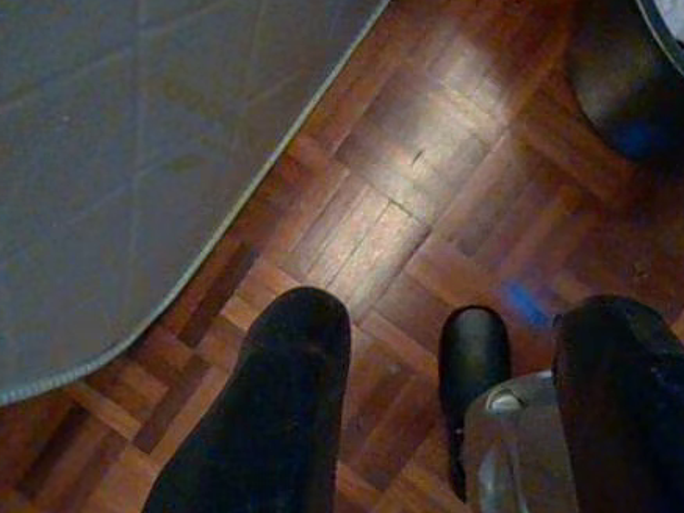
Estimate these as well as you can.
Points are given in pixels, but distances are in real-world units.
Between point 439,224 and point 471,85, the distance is 5.7 inches.
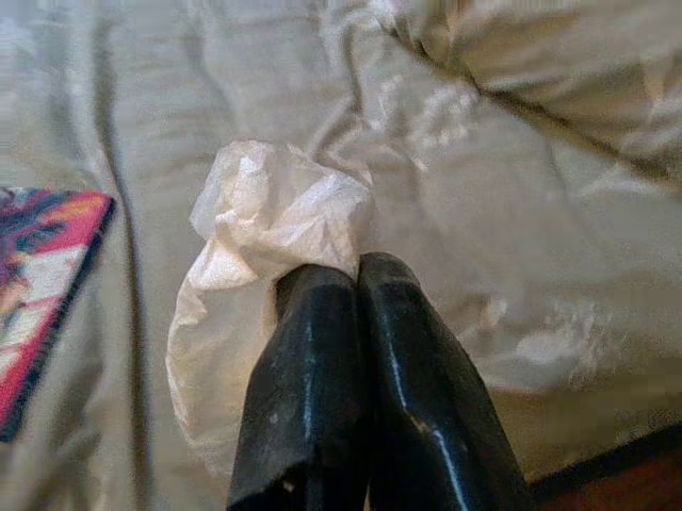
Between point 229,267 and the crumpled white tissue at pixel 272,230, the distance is 0.6 inches.
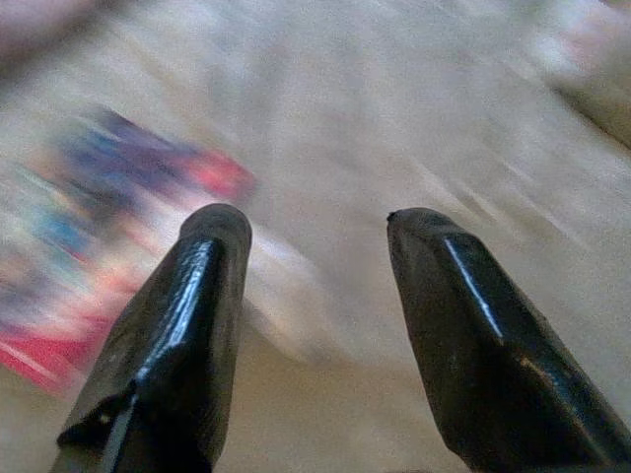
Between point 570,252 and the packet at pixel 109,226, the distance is 13.3 inches.
